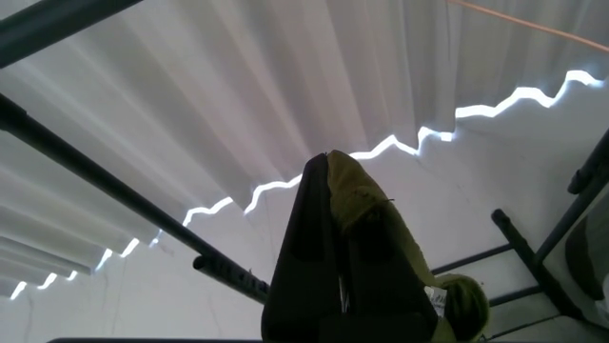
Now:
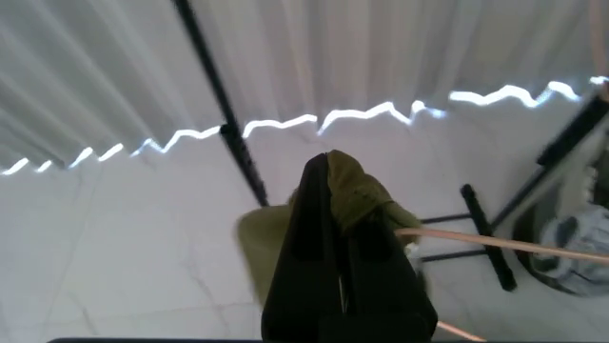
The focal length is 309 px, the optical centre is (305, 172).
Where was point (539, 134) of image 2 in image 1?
[567, 133]
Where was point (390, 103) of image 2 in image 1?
[393, 136]
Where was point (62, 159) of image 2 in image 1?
[86, 265]
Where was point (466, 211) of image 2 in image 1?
[505, 242]
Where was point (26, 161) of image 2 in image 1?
[54, 275]
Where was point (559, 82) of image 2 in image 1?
[575, 70]
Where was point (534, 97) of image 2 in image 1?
[551, 94]
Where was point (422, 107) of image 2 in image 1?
[429, 132]
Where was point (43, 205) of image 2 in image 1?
[76, 314]
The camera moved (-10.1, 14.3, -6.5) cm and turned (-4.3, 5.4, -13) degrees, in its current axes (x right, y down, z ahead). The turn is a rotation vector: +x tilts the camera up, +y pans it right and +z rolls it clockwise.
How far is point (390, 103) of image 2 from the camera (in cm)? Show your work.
Same point in image 1: (393, 136)
Lens distortion: small
Without the rotation = (393, 136) rotated by (4.3, -5.4, 13) degrees = (371, 131)
Shift in y = 131 - 103 = 28 px
Pixels from centre = 131 - 172 = -41 px
Depth = (focal length * move down - pixels from centre * move ahead) / shift = (309 * 14.3 - (-41) * (-6.5)) / 28 = (4418.7 - 266.5) / 28 = 4152.2 / 28 = 148.3 cm
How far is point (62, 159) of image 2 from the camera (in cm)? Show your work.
Same point in image 1: (86, 265)
Lens distortion: too large to triangulate
Depth ~ 151.2 cm
